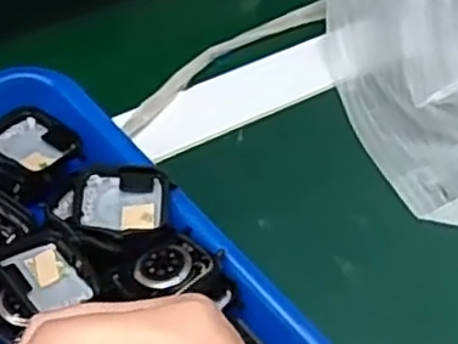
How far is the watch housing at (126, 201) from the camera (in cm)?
35.5
